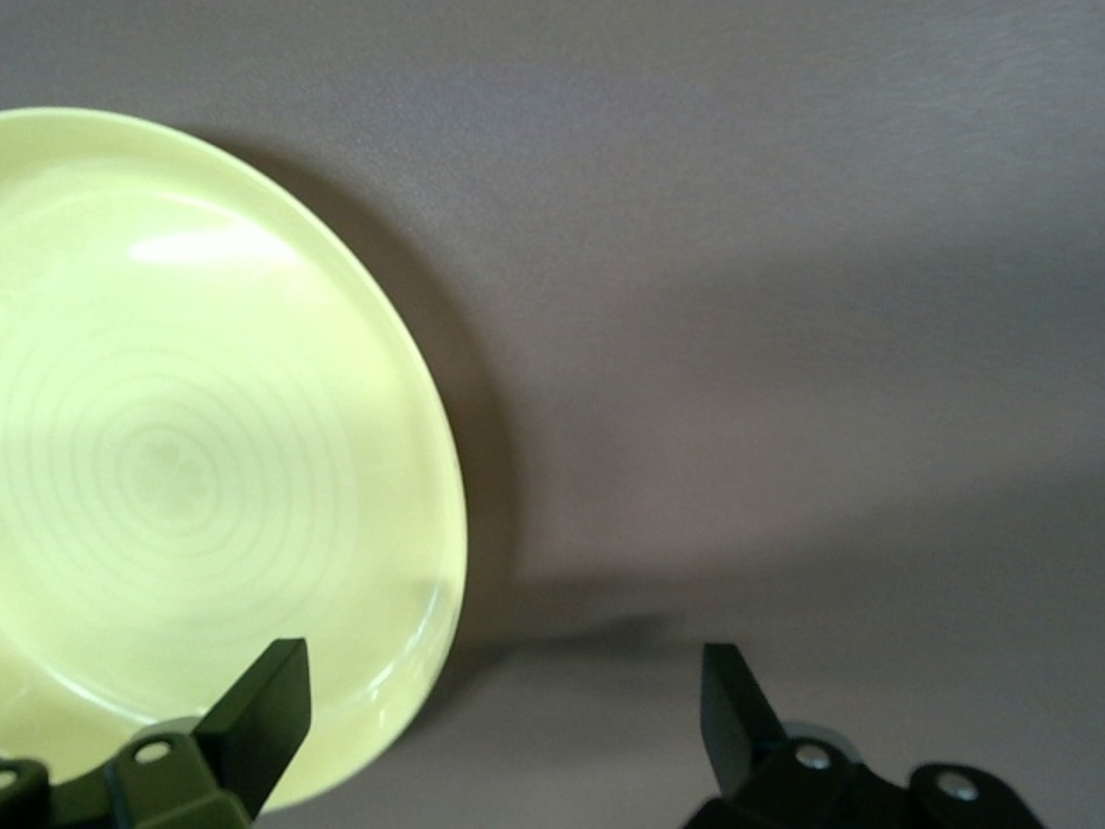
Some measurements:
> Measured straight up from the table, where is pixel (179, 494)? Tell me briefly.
Pixel (179, 494) is 0.0 cm above the table.
